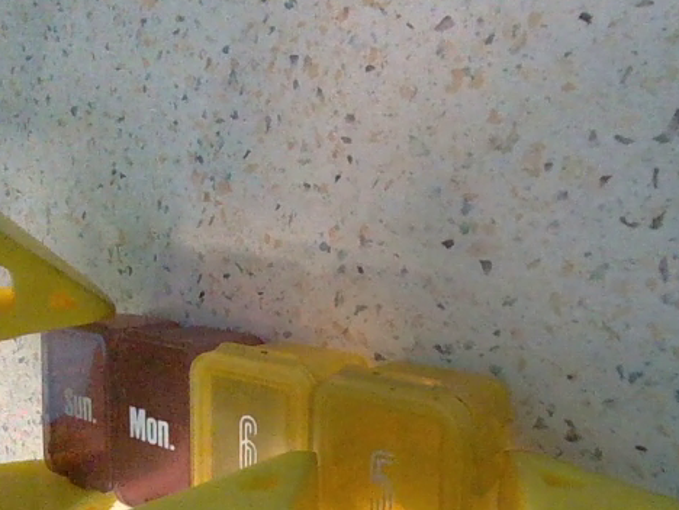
Euclidean distance, fingertips → the yellow container @ (409, 436)? Round it. Answer: Measured at the fingertips, my distance to the yellow container @ (409, 436) is 1 centimeter.
